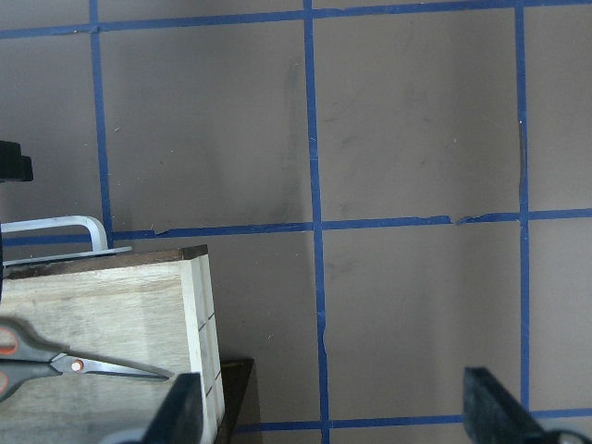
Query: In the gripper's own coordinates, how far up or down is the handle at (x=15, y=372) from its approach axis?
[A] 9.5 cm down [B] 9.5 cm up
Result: A
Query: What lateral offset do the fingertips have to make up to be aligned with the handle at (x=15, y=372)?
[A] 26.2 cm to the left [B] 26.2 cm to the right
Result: A
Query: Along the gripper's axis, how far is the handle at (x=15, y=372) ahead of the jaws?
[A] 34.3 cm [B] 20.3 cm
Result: B
